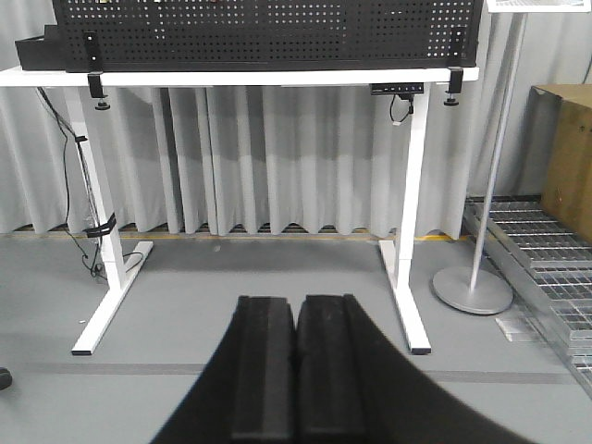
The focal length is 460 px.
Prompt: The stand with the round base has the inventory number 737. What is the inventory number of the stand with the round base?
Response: The inventory number of the stand is 737.

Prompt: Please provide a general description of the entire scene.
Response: A white table with T-shaped legs stands on a grey floor in front of a pale grey curtain, with a black perforated panel along its top. To the right are a pole on a round base, a metal wire rack and a brown cardboard box. The dark jaws of a gripper extend into view from the bottom edge.

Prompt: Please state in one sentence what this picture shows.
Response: The picture shows a white table with a black perforated panel in front of a grey curtain, seen from behind a dark gripper.

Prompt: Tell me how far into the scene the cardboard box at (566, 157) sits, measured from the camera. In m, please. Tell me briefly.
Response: The depth of the cardboard box at (566, 157) is 1.7 metres.

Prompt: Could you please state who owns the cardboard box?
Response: The owner of the cardboard box cannot be determined from the photo.

